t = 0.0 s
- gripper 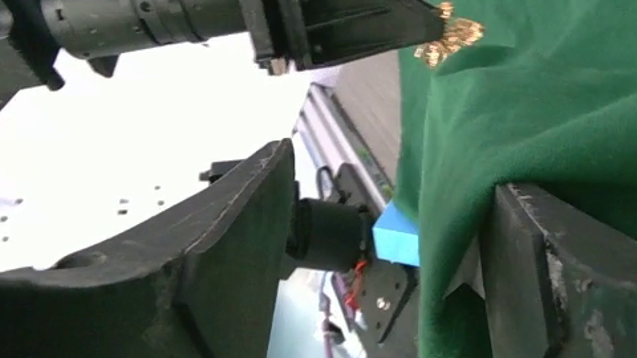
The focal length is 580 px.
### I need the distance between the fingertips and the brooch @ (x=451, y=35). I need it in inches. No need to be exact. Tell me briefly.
Roughly 8 inches.

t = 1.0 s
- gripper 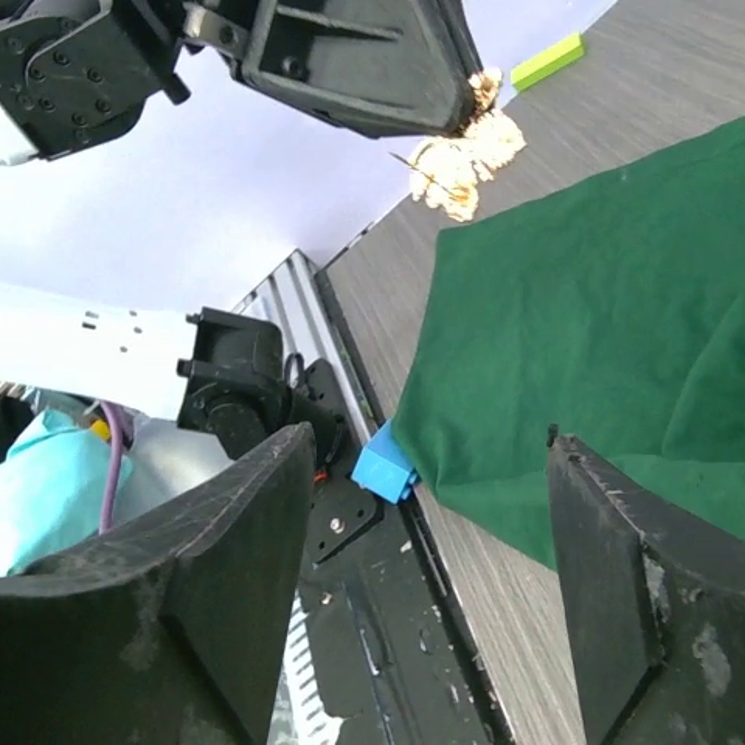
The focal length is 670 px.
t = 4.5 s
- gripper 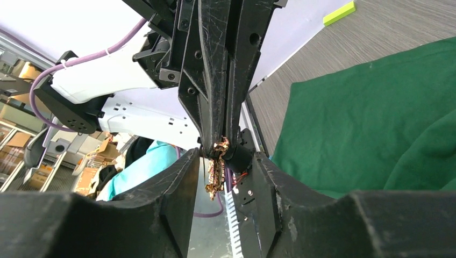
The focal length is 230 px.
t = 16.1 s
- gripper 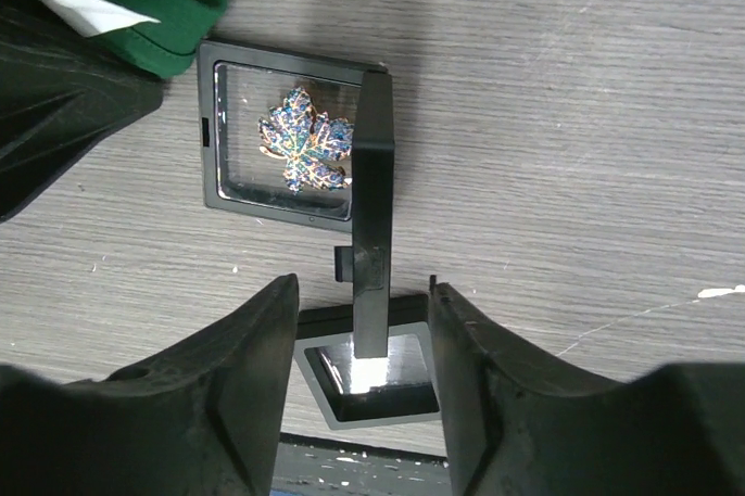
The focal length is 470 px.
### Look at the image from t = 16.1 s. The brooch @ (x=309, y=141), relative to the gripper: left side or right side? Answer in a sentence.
I'm going with left.

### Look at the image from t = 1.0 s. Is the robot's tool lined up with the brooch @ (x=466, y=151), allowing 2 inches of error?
yes

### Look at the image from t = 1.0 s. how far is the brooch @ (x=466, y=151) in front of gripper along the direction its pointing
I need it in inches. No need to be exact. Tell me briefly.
Approximately 3 inches.

